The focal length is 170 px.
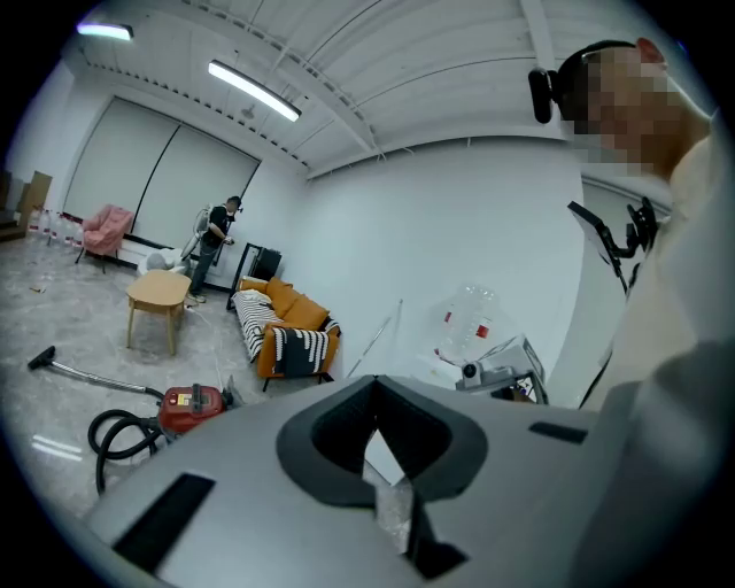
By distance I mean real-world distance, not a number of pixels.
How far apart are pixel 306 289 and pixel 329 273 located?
1.626ft

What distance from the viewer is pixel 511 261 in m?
0.928

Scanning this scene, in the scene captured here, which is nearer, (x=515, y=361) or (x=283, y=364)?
(x=515, y=361)

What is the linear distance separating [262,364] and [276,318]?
2.364ft

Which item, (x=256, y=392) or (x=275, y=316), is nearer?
(x=256, y=392)

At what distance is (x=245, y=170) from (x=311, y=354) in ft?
11.543

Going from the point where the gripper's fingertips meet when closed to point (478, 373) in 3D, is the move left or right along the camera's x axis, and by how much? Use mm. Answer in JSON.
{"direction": "right", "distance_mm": 120}

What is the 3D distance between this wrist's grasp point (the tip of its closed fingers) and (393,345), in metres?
1.271

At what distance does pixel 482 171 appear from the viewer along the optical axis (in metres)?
1.124

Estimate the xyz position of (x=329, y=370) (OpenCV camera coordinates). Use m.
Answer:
(-0.445, 0.800, 1.693)

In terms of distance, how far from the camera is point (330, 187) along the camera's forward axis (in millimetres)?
2562

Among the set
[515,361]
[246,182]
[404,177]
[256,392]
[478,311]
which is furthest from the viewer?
[246,182]

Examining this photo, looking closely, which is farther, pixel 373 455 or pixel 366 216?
pixel 366 216

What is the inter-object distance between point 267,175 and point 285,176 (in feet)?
1.186

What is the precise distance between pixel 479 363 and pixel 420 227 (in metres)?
1.388

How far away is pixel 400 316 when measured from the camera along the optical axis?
134.0 centimetres

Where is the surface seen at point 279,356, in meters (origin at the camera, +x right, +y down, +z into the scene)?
(-0.678, 0.465, 1.152)

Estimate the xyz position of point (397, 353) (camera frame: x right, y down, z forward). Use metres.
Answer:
(0.197, 0.457, 1.281)

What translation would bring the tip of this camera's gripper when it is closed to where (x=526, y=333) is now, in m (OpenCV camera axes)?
(0.887, 0.181, 0.693)

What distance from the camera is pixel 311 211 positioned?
2743mm

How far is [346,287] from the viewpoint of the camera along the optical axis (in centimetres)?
178.3

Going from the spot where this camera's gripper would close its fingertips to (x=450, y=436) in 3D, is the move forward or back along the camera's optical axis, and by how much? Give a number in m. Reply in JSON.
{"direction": "back", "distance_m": 0.057}

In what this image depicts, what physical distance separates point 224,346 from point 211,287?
184.5 centimetres

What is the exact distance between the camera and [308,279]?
2.283 meters

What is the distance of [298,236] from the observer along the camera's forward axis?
2857 mm

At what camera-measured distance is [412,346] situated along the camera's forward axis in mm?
1221

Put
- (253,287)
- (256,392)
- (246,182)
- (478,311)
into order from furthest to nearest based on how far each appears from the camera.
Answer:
(246,182)
(253,287)
(256,392)
(478,311)
